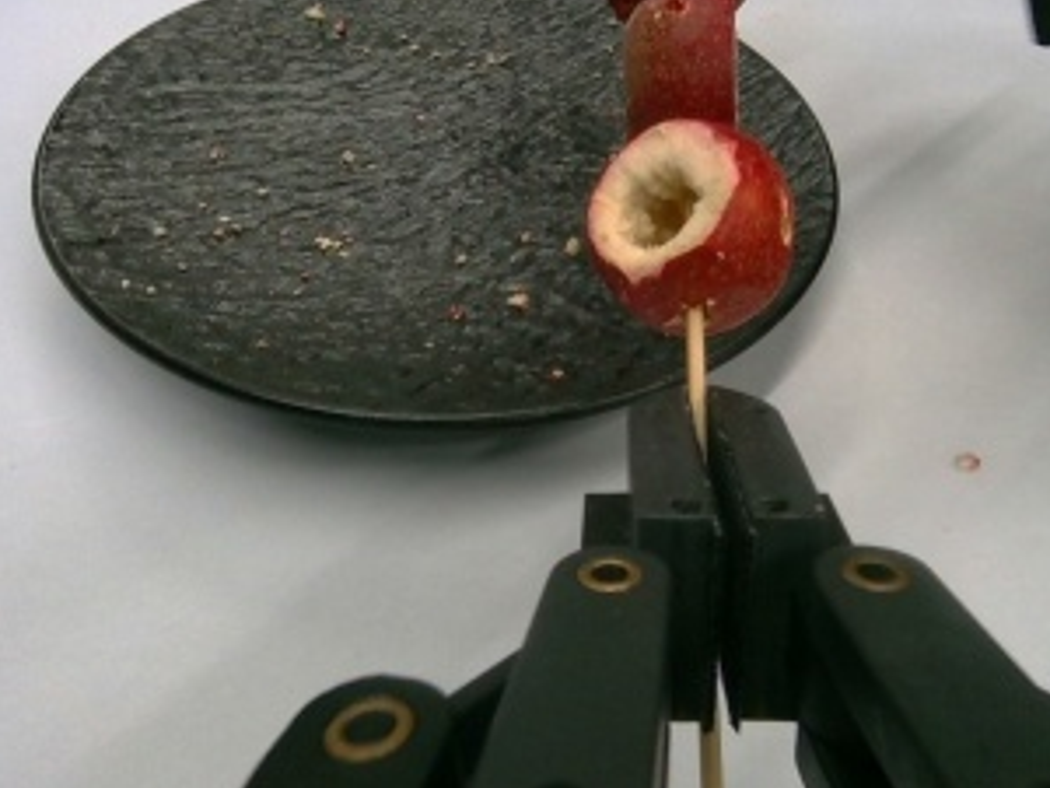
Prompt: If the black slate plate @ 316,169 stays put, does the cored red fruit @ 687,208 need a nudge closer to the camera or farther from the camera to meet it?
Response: Farther

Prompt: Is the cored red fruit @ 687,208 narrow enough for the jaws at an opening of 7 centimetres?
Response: Yes

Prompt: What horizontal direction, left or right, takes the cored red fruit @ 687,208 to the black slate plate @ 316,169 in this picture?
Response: Left

